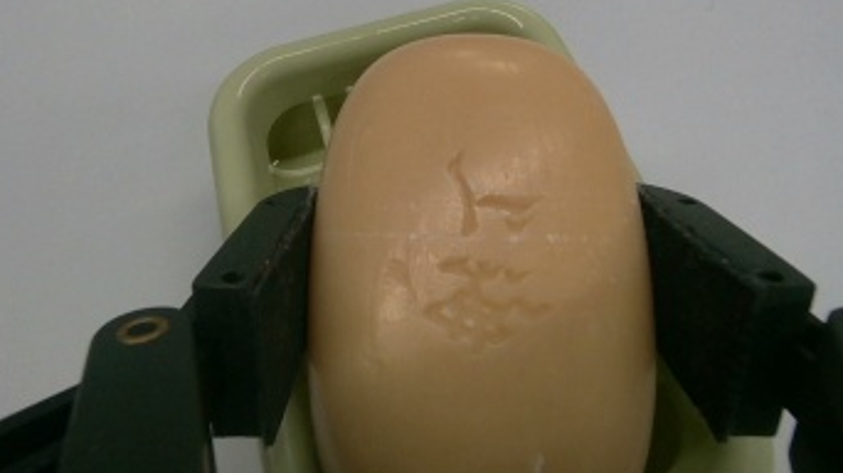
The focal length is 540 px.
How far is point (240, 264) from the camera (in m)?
0.068
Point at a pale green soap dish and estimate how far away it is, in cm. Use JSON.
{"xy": [284, 92], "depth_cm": 12.3}
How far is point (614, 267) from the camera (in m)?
0.073
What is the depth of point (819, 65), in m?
0.157
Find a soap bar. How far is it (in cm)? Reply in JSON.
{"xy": [484, 358], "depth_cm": 6.6}
